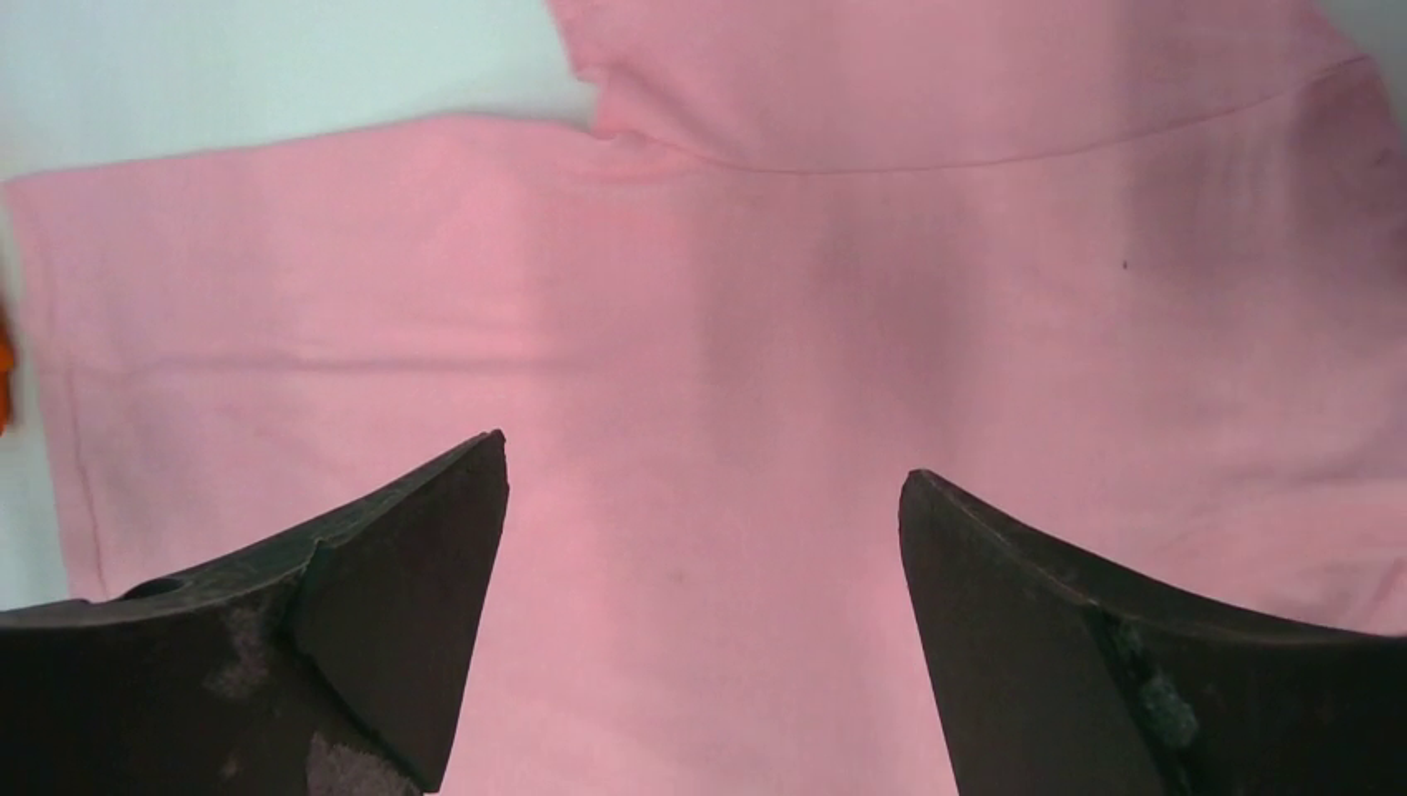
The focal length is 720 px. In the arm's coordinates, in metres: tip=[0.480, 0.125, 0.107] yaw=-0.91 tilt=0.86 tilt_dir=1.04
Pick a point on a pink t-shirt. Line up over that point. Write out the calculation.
Pink t-shirt: at (984, 241)
Going straight down, the gripper lands at: (811, 425)
Offset right in the picture ≈ 0.051 m
Offset up in the picture ≈ 0.057 m
Picture right, in the arm's axes = (cos(yaw), sin(yaw)) = (cos(-0.91), sin(-0.91)) = (0.614, -0.790)
Picture up, in the arm's axes = (-sin(yaw), cos(yaw)) = (0.790, 0.614)
Move = offset right × picture right + offset up × picture up = 0.051 × (0.614, -0.790) + 0.057 × (0.790, 0.614) = (0.076, -0.005) m
Goal = tip + move = (0.480, 0.125) + (0.076, -0.005) = (0.556, 0.120) m
Length of the move = √(0.076² + (-0.005)²) = 0.076 m
Lined up before the move (within 0.02 m)? 0.076 ≥ 0.02, so no
